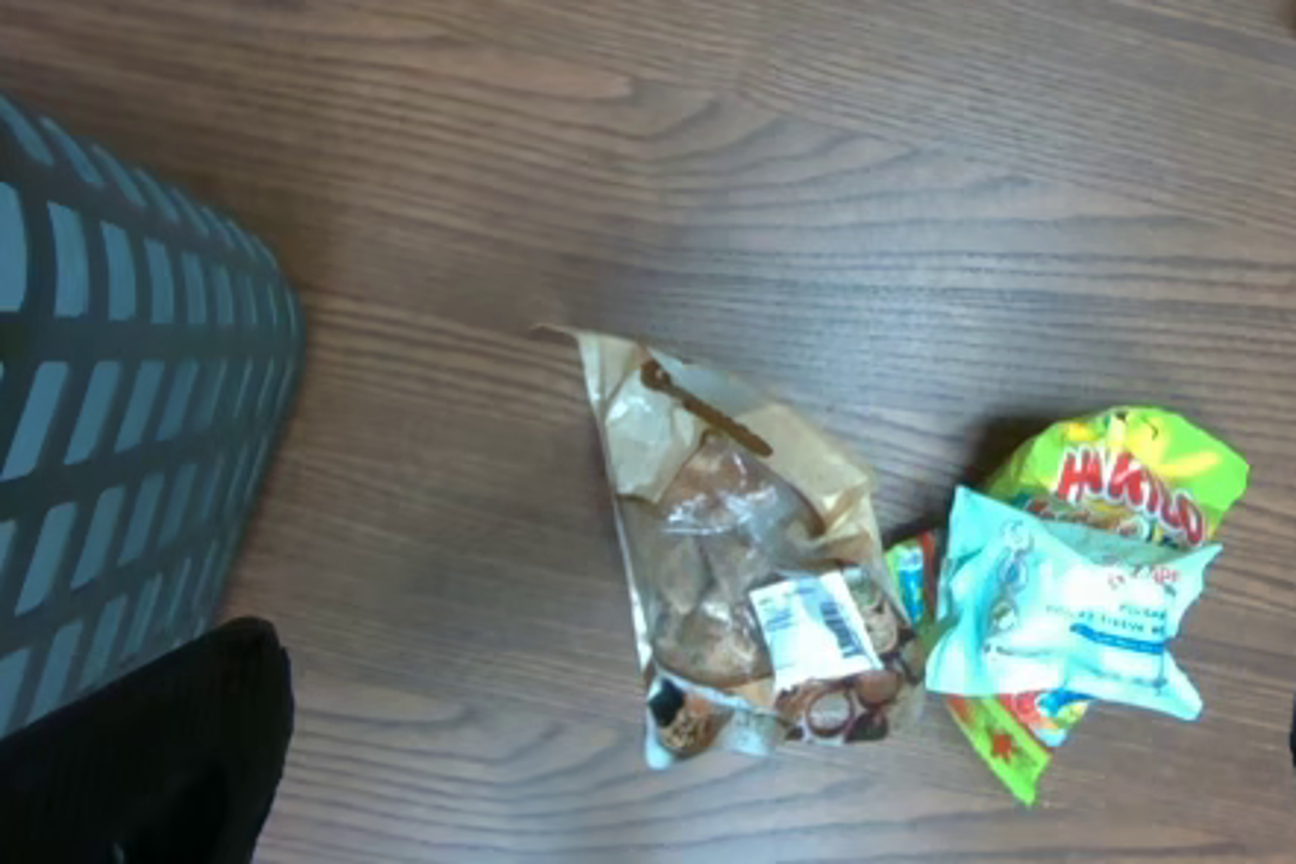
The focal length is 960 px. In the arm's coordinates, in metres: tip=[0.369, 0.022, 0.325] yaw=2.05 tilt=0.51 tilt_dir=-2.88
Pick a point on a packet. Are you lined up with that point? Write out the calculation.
Packet: at (771, 630)
Going straight down, the gripper lands at: (689, 446)
Gap right in the picture ≈ 0.034 m
Gap up in the picture ≈ -0.075 m
Picture right, in the arm's axes = (cos(yaw), sin(yaw)) = (cos(2.05), sin(2.05)) = (-0.461, 0.887)
Picture up, in the arm's axes = (-sin(yaw), cos(yaw)) = (-0.887, -0.461)
Move = gap right × picture right + gap up × picture up = 0.034 × (-0.461, 0.887) + (-0.075) × (-0.887, -0.461) = (0.051, 0.065) m
Goal = tip + move = (0.369, 0.022) + (0.051, 0.065) = (0.420, 0.087) m
Distance to move = √(0.051² + 0.065²) = 0.083 m
Lined up (within 0.02 m)? 0.083 ≥ 0.02, so no
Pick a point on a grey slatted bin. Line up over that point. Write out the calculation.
Grey slatted bin: at (66, 310)
Going straight down, the gripper lands at: (689, 446)
Gap right in the picture ≈ -0.143 m
Gap up in the picture ≈ 0.043 m
Picture right, in the arm's axes = (cos(yaw), sin(yaw)) = (cos(2.05), sin(2.05)) = (-0.461, 0.887)
Picture up, in the arm's axes = (-sin(yaw), cos(yaw)) = (-0.887, -0.461)
Move = gap right × picture right + gap up × picture up = -0.143 × (-0.461, 0.887) + 0.043 × (-0.887, -0.461) = (0.028, -0.147) m
Goal = tip + move = (0.369, 0.022) + (0.028, -0.147) = (0.397, -0.125) m
Distance to move = √(0.028² + (-0.147)²) = 0.150 m
Already lined up (within 0.02 m)? 0.150 ≥ 0.02, so no
